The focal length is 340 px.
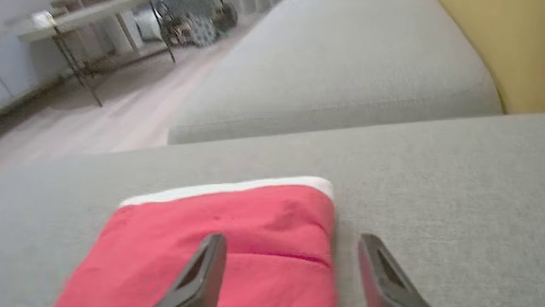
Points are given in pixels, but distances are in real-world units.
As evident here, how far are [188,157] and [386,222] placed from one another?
25.0 centimetres

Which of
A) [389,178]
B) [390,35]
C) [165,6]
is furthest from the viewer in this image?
[165,6]

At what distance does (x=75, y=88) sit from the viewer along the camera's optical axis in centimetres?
266.1

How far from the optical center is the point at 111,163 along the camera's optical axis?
43.6 centimetres

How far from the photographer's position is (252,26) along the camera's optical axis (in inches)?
121.70

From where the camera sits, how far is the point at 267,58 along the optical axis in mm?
700

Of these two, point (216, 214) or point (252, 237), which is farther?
point (216, 214)

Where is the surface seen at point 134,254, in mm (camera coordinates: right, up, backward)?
(-81, -59, -194)

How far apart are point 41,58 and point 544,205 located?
2832mm

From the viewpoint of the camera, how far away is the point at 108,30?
3236 mm

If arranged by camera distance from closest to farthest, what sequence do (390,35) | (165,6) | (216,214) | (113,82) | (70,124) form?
(216,214)
(390,35)
(70,124)
(113,82)
(165,6)

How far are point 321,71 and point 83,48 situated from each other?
2744 millimetres

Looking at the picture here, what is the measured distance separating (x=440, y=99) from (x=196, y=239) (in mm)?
438

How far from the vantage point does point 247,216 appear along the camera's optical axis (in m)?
0.19

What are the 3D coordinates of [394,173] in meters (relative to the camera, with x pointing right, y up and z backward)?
(0.099, -0.016, -0.269)

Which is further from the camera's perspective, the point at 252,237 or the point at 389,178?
the point at 389,178

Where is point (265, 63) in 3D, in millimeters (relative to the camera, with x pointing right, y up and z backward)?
(-13, 166, -678)

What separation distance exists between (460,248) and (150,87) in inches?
87.60

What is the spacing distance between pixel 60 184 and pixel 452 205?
0.43 m

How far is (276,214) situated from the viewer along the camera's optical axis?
19.0 centimetres

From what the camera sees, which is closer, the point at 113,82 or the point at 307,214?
the point at 307,214

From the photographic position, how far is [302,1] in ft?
3.90

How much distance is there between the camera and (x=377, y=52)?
603 millimetres
